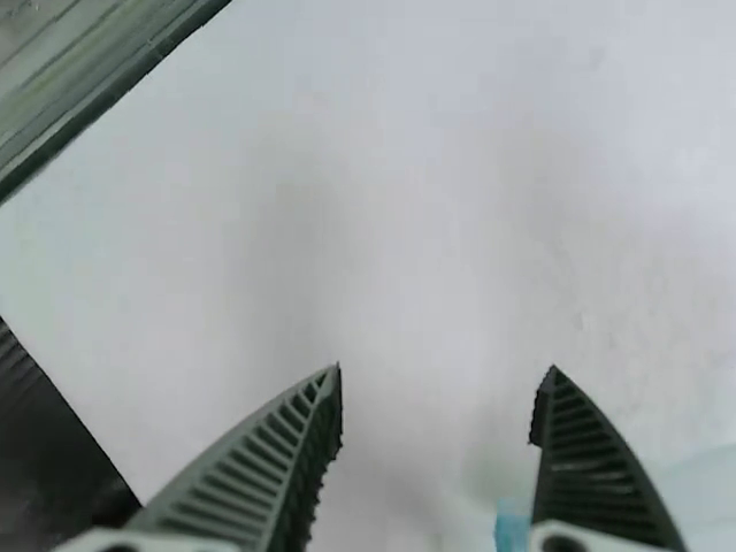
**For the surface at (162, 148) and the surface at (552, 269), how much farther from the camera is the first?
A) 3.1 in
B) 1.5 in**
A

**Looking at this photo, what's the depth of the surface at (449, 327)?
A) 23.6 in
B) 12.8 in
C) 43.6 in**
B

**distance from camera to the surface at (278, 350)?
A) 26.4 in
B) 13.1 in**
B

